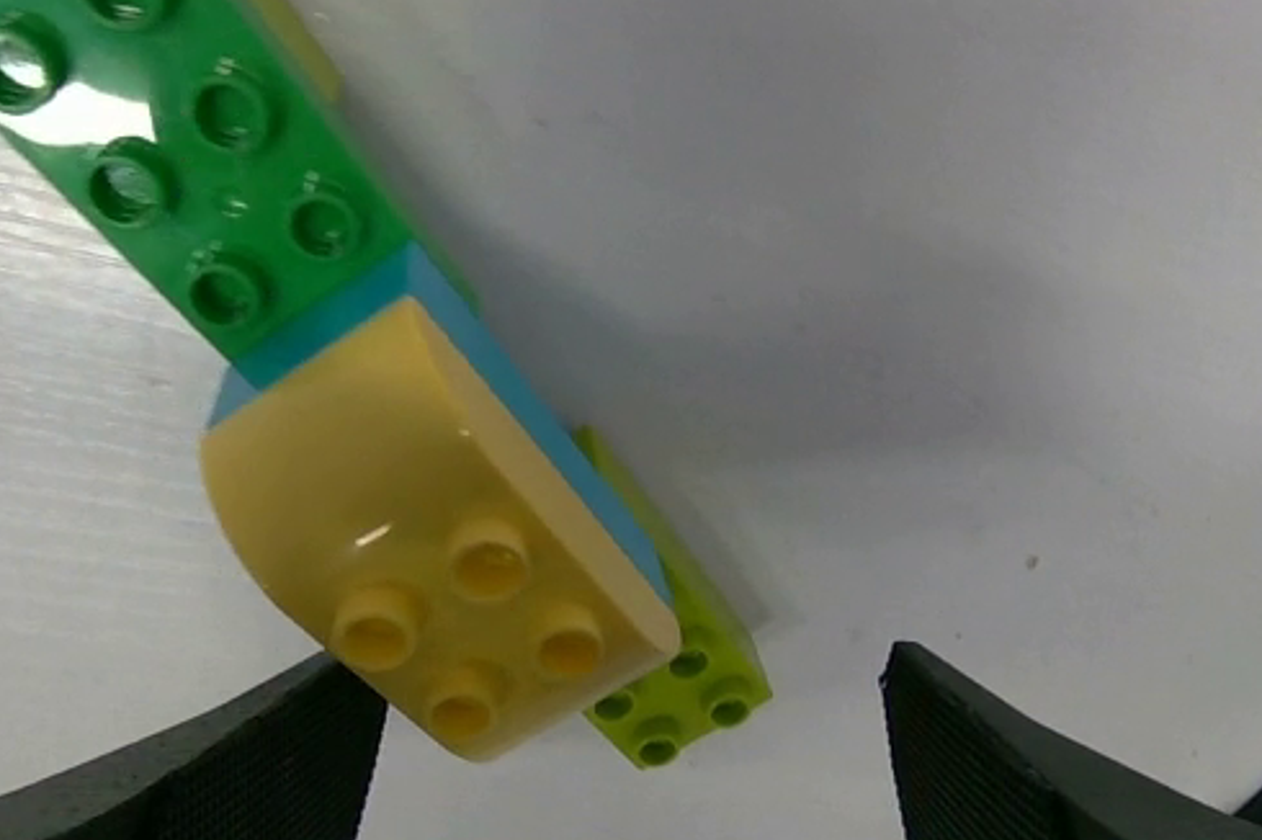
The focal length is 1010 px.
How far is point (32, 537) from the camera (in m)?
0.17
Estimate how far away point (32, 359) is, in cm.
15.9
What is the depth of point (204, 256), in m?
0.12
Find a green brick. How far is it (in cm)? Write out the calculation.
Position in the image: (160, 130)
Opposite edges: (72, 204), (277, 45)
Size in the image = sqrt((277 - 72)^2 + (204 - 45)^2) = 259 px
Physical size: about 3.0 cm
Depth = focal length * physical size / size in the image = 1010 * 3.0 / 259 = 11.7 cm
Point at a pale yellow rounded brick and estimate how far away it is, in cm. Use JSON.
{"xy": [444, 581], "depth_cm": 11.6}
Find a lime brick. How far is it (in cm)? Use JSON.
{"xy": [681, 689], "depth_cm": 18.7}
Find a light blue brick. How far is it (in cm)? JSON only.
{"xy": [379, 289], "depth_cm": 11.8}
